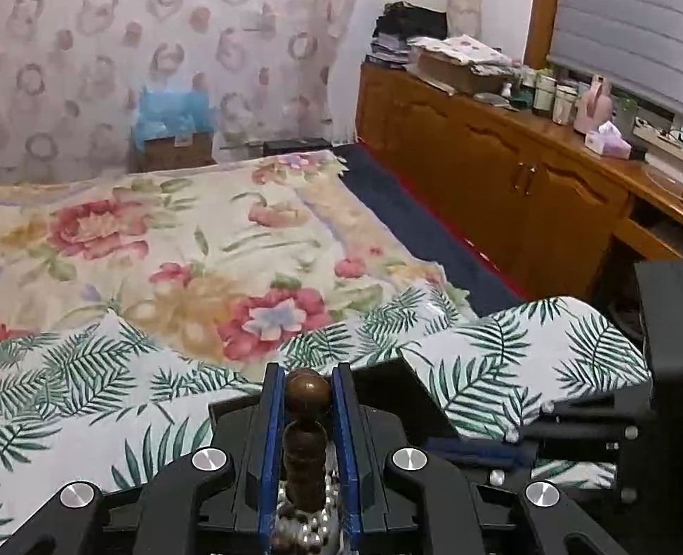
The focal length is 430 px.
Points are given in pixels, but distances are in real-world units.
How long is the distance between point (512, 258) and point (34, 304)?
60.30 inches

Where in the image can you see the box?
(405, 389)

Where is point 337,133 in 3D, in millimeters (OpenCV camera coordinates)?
(-12, -780, 2262)

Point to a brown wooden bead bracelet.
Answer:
[308,392]

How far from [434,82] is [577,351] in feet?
5.35

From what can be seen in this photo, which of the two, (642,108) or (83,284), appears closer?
(83,284)

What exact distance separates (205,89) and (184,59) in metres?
0.18

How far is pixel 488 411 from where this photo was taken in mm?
318

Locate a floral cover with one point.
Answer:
(170,241)

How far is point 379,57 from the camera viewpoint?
204.2 centimetres

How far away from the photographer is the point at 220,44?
5.631 ft

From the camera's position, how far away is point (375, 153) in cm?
220.1

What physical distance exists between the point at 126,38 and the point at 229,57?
495 millimetres

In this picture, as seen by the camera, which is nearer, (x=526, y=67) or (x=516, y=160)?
(x=516, y=160)

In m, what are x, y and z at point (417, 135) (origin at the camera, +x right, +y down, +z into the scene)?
(0.354, -0.649, 1.888)

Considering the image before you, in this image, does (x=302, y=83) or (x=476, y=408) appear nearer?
(x=476, y=408)

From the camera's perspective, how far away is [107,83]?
1558 millimetres

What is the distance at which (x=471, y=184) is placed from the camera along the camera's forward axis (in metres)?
1.67

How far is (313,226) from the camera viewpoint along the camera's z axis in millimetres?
1079

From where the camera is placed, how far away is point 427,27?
1.85m
